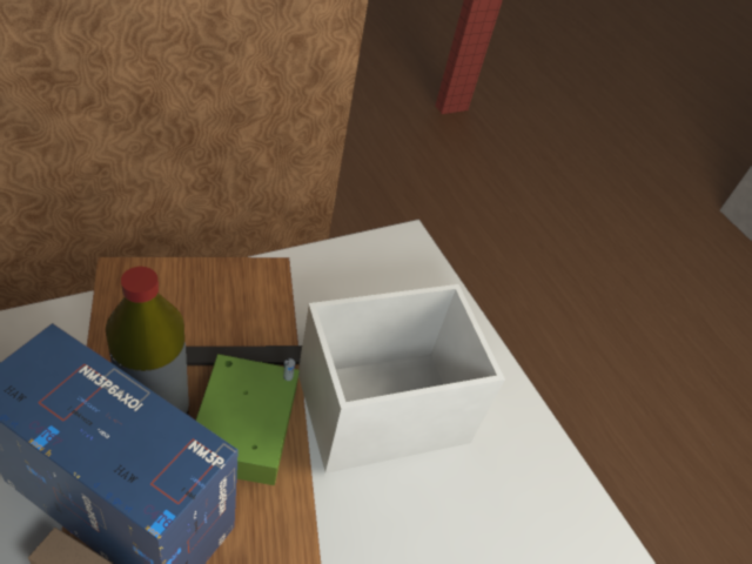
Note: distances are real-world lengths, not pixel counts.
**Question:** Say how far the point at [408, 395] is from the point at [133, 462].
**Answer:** 9.9in.

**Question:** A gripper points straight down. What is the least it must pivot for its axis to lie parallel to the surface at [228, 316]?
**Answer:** 90 deg.

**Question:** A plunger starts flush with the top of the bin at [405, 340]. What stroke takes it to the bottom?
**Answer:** 4.9in.

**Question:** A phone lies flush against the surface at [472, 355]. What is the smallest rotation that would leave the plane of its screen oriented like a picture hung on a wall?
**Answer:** 0 deg.

